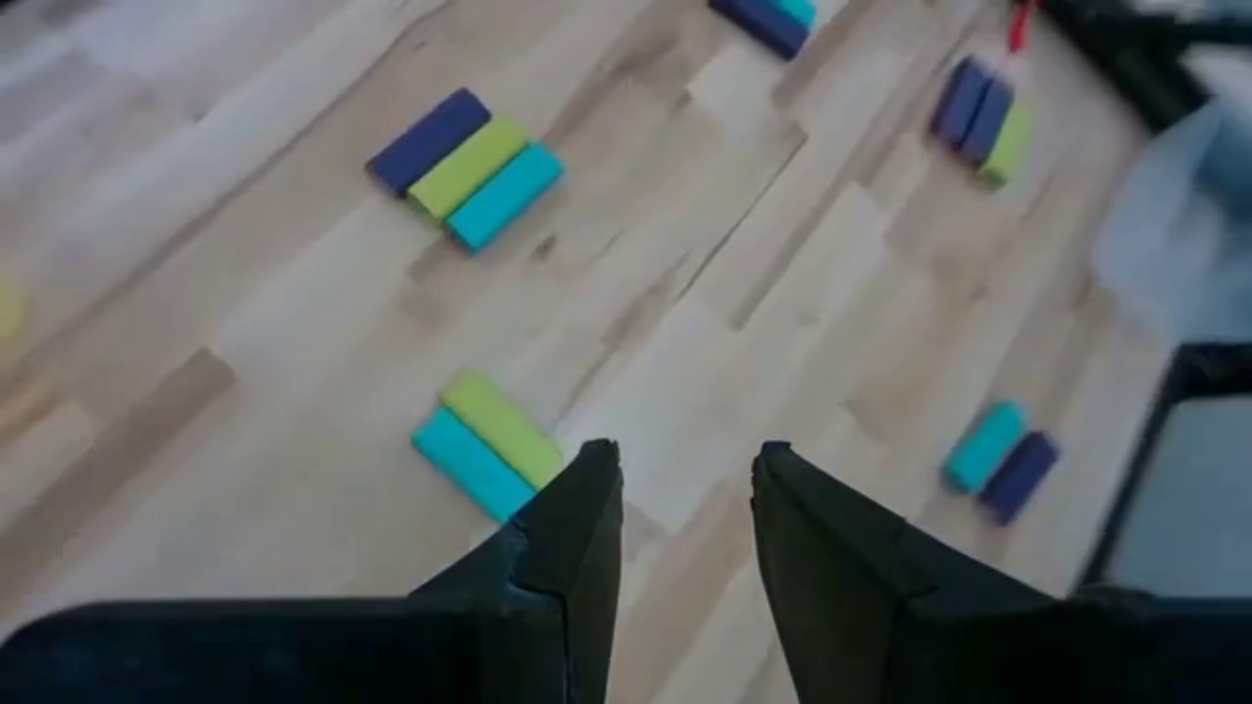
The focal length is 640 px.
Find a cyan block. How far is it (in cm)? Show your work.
Position in the image: (533, 173)
Opposite edges: (459, 239), (551, 153)
Apparent size = √((551 - 459)² + (239 - 153)²) = 126 px
Actual size ≈ 7.6 cm
Distance = focal length × actual size / apparent size = 640 × 7.6 / 126 = 38.6 cm
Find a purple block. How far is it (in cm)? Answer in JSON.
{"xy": [1006, 495], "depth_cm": 43.8}
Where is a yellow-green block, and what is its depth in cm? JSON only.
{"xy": [493, 145], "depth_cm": 36.8}
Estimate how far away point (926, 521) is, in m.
0.431
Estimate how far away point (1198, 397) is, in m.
0.534
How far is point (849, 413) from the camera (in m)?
0.427
